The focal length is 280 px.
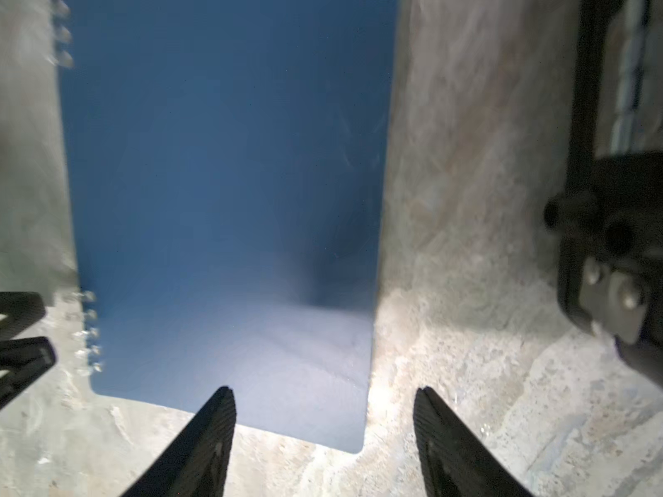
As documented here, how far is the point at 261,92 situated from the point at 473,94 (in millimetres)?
85

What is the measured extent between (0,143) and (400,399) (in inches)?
9.85

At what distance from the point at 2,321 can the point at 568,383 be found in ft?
0.880

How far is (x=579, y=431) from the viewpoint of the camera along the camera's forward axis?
0.411ft

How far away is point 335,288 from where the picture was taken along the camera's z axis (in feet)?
0.431

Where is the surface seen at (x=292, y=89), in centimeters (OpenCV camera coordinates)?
(-1.7, -6.3, 11.7)

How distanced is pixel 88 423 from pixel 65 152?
0.508 ft

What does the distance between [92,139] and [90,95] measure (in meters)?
0.020

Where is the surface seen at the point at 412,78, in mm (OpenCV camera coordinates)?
(32, -63, 111)

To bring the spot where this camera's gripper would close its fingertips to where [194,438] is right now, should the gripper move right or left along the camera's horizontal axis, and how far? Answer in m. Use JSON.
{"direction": "left", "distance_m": 0.034}

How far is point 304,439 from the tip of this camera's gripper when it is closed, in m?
0.069

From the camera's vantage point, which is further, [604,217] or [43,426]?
[43,426]

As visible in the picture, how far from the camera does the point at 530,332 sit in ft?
0.399

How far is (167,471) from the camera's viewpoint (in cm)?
6.6

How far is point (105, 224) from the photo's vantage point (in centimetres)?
14.5

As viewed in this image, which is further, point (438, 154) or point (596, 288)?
point (438, 154)

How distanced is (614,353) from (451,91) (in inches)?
4.64

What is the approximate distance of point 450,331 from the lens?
0.415 feet

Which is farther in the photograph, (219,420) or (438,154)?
(438,154)

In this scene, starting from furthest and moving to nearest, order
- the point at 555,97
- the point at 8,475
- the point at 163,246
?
the point at 8,475
the point at 163,246
the point at 555,97

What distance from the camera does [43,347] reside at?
0.129 metres

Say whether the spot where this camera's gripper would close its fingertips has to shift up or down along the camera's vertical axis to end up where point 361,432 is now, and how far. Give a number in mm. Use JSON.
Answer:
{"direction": "down", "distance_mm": 36}

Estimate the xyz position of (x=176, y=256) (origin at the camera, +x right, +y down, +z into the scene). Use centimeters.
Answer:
(-8.1, 0.4, 14.1)

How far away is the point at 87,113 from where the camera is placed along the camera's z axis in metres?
0.135

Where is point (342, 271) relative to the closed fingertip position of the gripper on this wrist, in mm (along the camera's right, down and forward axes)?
(9, -40, 33)

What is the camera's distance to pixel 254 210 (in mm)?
131

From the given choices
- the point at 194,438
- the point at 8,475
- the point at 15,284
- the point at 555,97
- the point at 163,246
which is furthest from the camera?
the point at 8,475
